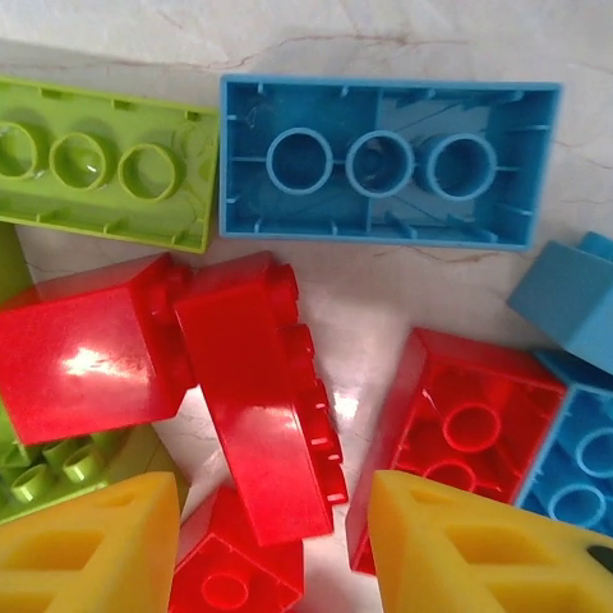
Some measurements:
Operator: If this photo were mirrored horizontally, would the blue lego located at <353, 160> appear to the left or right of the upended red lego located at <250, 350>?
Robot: left
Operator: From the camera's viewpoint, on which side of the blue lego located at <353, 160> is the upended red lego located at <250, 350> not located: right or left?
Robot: right
